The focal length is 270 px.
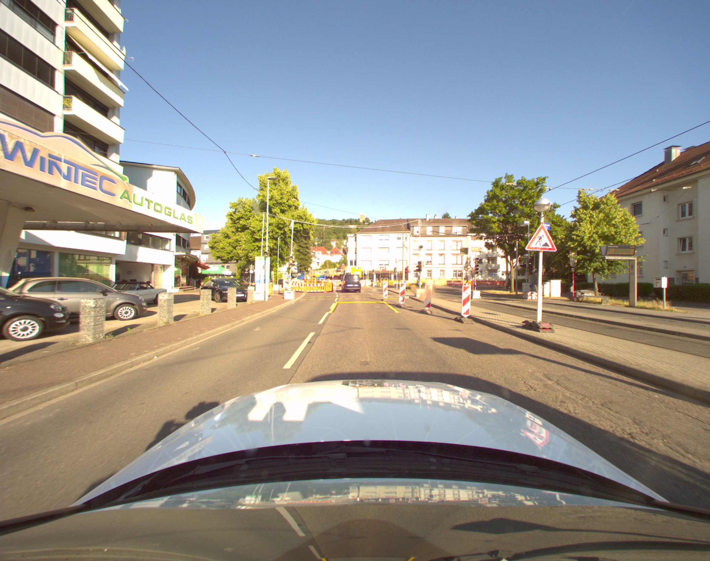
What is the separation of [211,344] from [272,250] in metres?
25.1

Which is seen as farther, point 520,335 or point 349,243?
point 349,243

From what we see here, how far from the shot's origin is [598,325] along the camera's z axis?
29.2 feet

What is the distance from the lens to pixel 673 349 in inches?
229

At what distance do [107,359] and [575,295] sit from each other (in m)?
23.7

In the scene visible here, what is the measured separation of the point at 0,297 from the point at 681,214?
40214 millimetres

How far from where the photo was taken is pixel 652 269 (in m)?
24.5

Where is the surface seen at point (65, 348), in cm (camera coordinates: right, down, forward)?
(-631, 146, 568)

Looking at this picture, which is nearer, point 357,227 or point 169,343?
point 169,343

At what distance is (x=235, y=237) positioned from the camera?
47.8 metres

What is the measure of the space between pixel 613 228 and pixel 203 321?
2275 cm

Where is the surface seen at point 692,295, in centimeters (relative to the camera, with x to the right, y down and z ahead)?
(2307, 117, 1841)

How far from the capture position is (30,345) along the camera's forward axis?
231 inches

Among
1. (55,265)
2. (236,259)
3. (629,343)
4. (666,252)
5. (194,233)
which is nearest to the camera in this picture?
(629,343)

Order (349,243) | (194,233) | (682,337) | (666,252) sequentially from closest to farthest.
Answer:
1. (682,337)
2. (194,233)
3. (666,252)
4. (349,243)

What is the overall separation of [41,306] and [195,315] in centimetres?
431

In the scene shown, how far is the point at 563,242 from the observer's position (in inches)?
717

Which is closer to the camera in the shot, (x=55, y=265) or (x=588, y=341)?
(x=588, y=341)

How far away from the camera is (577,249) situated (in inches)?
720

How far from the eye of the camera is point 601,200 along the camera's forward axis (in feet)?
57.7

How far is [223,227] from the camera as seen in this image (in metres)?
48.6

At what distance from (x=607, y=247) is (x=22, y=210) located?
84.1 ft

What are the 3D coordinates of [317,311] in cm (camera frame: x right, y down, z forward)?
(-206, 152, 1271)
